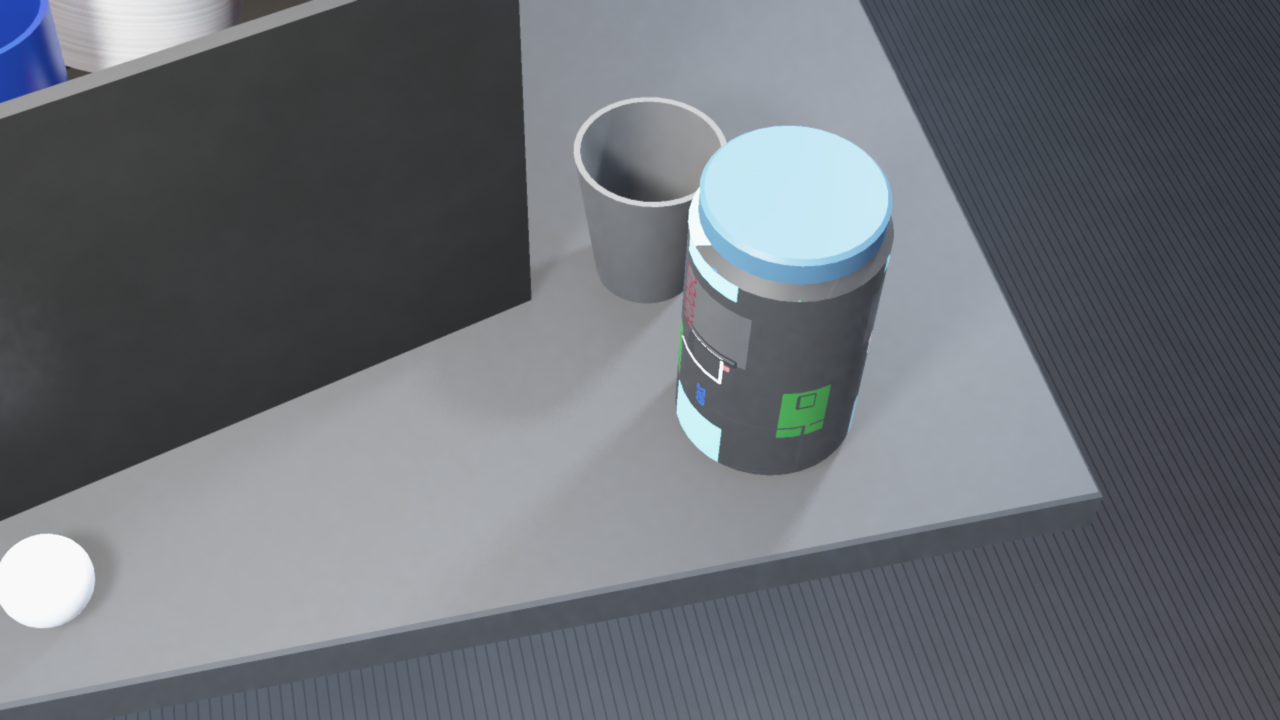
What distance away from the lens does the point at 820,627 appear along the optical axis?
1.625 meters

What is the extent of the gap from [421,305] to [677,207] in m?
0.134

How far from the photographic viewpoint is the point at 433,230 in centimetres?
72.5

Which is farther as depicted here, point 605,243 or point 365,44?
point 605,243

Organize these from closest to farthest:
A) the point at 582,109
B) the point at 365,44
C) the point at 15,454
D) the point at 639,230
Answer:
1. the point at 365,44
2. the point at 15,454
3. the point at 639,230
4. the point at 582,109

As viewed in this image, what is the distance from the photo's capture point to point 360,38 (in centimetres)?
62.1

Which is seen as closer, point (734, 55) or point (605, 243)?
point (605, 243)

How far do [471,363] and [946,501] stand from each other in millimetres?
240

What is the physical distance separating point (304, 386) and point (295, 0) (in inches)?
11.51

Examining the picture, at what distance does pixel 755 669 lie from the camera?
1.594 m

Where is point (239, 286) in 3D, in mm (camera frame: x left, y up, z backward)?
(175, 32, -685)

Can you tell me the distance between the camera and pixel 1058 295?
1913mm

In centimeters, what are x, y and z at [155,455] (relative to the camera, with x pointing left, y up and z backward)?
(22.8, -4.5, -73.7)

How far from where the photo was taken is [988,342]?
0.794 meters

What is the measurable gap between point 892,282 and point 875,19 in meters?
1.485

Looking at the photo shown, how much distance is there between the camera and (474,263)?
75.8 centimetres

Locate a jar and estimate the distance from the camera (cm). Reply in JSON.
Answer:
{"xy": [780, 297], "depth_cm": 63.4}

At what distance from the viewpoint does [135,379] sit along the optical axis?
0.693m
